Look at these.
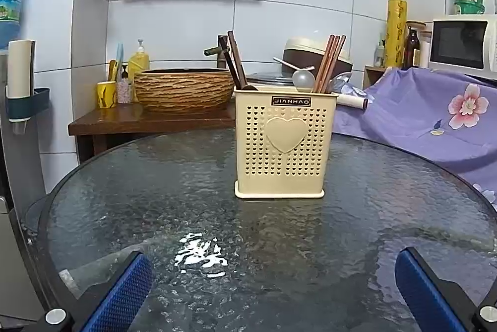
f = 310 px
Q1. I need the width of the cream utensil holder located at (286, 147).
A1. 13.2 cm

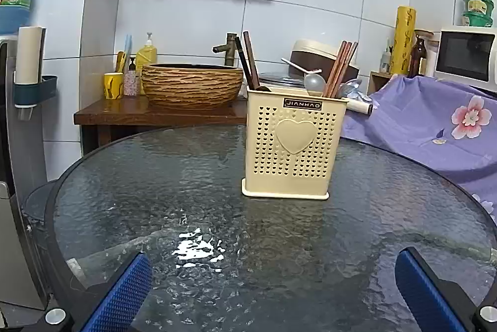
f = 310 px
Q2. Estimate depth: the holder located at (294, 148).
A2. 43.3 cm

